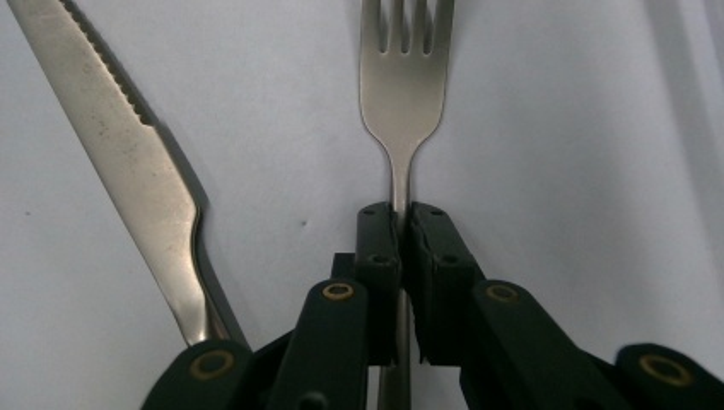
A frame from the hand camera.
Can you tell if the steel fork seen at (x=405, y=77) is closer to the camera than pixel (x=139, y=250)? yep
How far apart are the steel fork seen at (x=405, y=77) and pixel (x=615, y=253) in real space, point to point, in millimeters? The distance of the steel fork seen at (x=405, y=77) from pixel (x=615, y=253) is about 82 mm.
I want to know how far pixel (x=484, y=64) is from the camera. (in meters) The estimated depth of pixel (x=484, y=64) from the camera is 0.100 m.
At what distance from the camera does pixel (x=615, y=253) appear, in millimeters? The estimated depth of pixel (x=615, y=253) from the camera is 108 mm.
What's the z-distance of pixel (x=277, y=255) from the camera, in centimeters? Pixel (x=277, y=255) appears at a camera distance of 10.6 cm.
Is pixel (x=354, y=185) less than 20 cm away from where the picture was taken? yep
